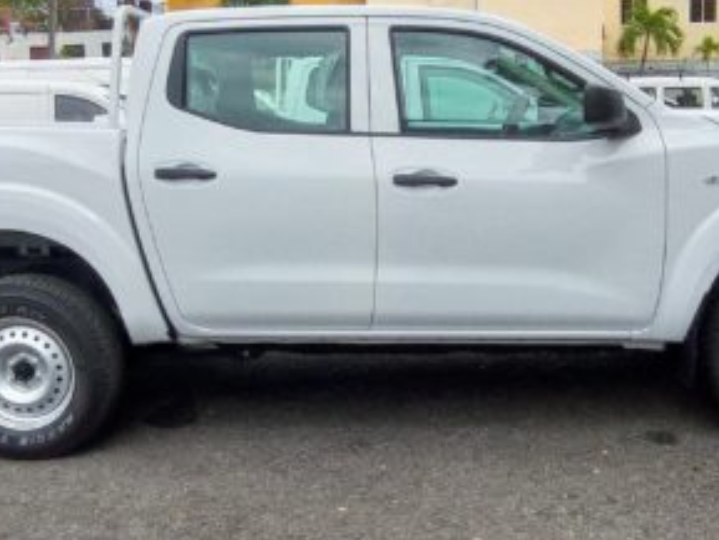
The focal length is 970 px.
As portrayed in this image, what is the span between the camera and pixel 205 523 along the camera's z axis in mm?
3598

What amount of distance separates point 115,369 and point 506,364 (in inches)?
89.3

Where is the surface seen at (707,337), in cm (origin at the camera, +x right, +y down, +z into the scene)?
(149, 28, 417)

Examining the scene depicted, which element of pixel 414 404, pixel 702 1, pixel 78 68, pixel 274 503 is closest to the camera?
pixel 274 503

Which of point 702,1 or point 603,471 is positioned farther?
point 702,1

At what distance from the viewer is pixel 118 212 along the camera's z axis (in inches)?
160

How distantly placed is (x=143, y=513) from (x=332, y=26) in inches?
84.1

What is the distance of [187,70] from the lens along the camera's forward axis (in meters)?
4.14

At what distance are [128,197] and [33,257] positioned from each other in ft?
2.10

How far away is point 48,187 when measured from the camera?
4.08 meters

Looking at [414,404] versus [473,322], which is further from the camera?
[414,404]

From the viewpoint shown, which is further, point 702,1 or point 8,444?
point 702,1

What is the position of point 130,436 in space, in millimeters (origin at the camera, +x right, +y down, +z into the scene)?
(-1060, 767, 4525)

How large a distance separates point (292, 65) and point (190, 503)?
6.08ft

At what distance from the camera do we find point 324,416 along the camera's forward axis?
15.5ft

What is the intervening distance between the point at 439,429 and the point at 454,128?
1398 millimetres

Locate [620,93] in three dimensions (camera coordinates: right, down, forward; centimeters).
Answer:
(108, -73, 399)

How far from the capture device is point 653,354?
542 centimetres

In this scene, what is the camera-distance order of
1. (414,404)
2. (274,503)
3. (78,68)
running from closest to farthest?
(274,503)
(414,404)
(78,68)

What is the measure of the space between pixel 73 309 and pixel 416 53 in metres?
1.83

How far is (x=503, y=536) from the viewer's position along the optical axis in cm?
342

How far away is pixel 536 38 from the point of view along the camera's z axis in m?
4.19

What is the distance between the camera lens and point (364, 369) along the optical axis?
5494mm
